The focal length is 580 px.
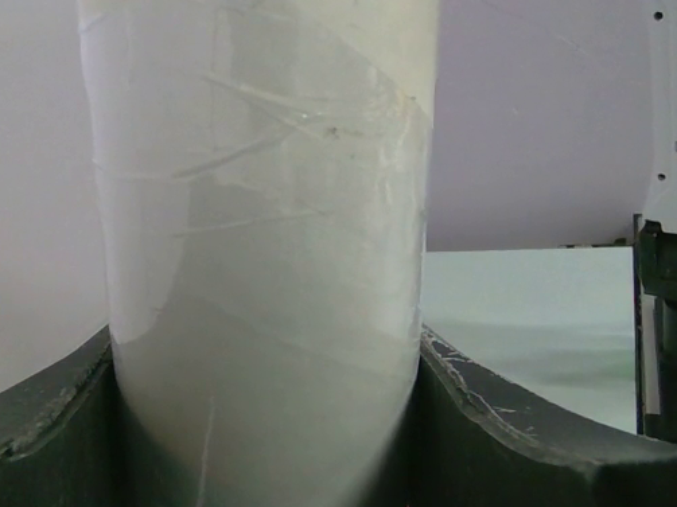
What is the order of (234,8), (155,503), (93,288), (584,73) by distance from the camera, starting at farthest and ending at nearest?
1. (93,288)
2. (584,73)
3. (155,503)
4. (234,8)

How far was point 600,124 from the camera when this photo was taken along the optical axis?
0.75 meters

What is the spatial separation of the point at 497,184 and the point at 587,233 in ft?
0.45

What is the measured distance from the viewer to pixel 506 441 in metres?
0.08

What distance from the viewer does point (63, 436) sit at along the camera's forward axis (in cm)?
8.1

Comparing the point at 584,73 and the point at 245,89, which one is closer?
the point at 245,89

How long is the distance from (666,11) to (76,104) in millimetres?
791

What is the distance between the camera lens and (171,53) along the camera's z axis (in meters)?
0.08

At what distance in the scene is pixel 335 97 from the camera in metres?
0.08

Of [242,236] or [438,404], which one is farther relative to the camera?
[438,404]

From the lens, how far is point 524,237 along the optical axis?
2.814ft

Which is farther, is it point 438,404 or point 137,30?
point 438,404

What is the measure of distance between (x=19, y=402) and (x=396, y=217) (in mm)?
64

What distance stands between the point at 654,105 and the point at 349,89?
39.4 cm

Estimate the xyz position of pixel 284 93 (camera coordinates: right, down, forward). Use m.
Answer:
(-0.007, -0.021, 0.077)

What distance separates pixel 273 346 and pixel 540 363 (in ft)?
1.75

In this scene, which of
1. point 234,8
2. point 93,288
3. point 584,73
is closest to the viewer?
point 234,8

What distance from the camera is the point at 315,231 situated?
8.3cm

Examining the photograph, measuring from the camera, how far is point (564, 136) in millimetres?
775

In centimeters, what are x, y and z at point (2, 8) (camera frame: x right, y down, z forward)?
(-46.5, -33.9, 75.4)

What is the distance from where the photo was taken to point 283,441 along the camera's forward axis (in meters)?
0.09

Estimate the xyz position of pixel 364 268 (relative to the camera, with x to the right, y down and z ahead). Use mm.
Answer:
(4, 2, 88)

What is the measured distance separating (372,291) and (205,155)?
33 mm
